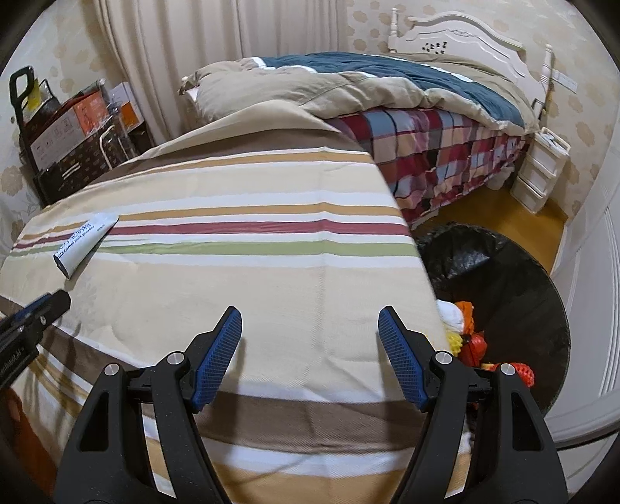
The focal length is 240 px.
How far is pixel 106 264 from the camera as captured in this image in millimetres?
161

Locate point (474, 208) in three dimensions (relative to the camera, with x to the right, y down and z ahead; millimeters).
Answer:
(941, -238, 1126)

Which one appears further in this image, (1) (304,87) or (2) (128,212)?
(1) (304,87)

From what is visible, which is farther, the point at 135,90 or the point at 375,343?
the point at 135,90

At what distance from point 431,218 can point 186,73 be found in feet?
6.174

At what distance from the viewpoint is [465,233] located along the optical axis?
0.268 meters

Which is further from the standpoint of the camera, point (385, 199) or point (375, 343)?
point (385, 199)

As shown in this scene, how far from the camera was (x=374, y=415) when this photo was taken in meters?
0.092

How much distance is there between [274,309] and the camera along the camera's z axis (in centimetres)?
13.3

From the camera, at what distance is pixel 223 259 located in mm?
159

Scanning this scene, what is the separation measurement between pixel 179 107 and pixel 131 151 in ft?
1.719

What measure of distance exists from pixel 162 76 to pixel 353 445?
200.8 cm

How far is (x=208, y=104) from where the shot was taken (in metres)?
0.426

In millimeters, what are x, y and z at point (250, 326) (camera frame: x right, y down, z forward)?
(-34, 43, 127)

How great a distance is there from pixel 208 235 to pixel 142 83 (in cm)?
184.7

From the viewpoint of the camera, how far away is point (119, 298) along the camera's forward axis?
138 mm

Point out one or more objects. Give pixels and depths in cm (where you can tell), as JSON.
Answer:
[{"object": "bed", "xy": [387, 89], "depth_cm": 36.4}, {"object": "white packet", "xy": [83, 242]}]

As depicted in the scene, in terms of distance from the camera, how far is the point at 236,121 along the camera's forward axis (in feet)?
0.830
